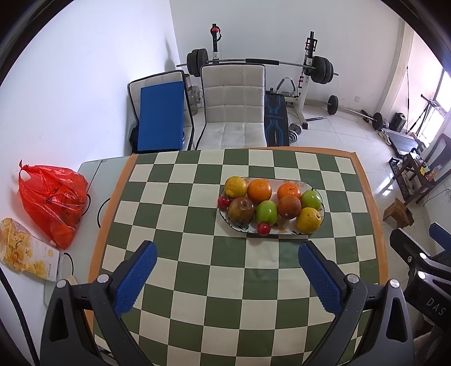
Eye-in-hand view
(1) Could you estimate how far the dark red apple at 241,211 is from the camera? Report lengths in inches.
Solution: about 14.9 inches
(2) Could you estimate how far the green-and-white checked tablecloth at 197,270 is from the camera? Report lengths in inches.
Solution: about 14.7 inches
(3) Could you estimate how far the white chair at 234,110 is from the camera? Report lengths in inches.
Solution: about 42.1 inches
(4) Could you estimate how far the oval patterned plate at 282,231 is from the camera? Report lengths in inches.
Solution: about 15.4 inches
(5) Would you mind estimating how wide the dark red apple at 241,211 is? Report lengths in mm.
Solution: about 62 millimeters
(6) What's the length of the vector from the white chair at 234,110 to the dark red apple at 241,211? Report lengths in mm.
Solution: about 905 millimeters
